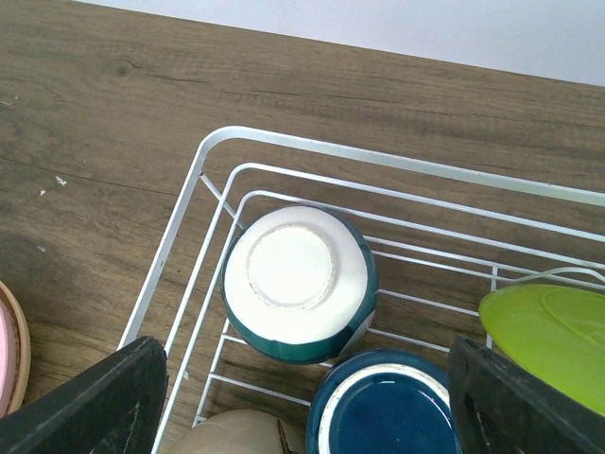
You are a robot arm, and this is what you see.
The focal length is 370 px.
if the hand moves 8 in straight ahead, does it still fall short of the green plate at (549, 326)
no
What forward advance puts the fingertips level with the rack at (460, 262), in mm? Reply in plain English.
The axial distance from the jaws to the rack at (460, 262) is 195 mm.
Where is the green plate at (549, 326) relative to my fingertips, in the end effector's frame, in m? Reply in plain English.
The TCP reaches the green plate at (549, 326) after a tool-frame translation of 0.133 m right, 0.062 m down and 0.088 m forward.
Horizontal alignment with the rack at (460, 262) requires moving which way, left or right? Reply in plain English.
Horizontally, the rack at (460, 262) is offset from the gripper to the right.
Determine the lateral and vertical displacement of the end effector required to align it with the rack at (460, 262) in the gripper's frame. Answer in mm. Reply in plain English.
To center the rack at (460, 262) on the tool axis, the gripper moves 129 mm right and 85 mm down.
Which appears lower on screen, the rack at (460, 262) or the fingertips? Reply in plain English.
The fingertips are lower in the image.
